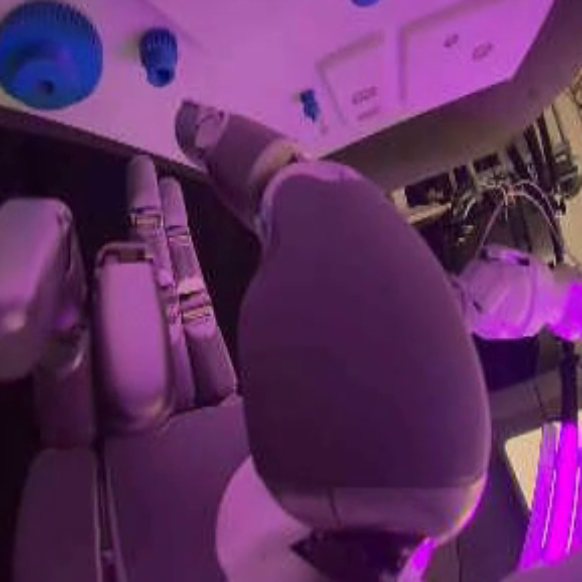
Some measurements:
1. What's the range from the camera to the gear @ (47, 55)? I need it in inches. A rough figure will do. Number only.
3
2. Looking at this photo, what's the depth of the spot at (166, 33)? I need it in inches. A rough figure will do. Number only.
4
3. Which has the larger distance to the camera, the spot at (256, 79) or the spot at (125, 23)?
spot at (256, 79)
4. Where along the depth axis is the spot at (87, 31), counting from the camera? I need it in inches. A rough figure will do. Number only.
3
